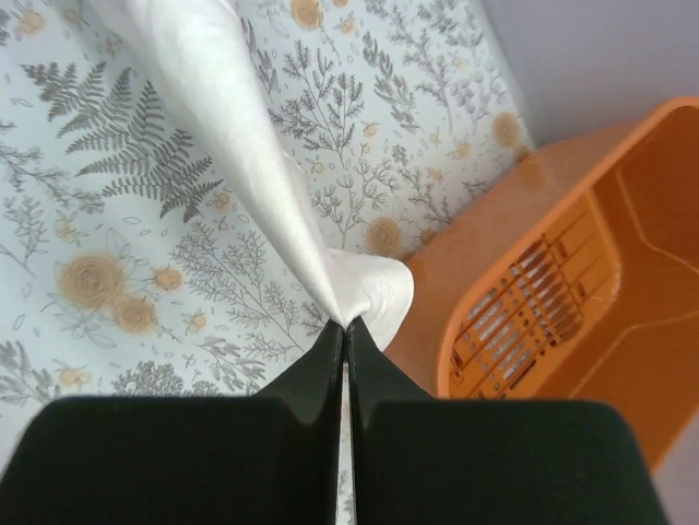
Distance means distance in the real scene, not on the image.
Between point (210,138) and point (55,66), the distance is 24.3 centimetres.
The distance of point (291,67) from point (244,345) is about 25.7 centimetres.
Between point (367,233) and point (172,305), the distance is 19.5 centimetres.
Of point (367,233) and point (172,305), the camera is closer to point (172,305).
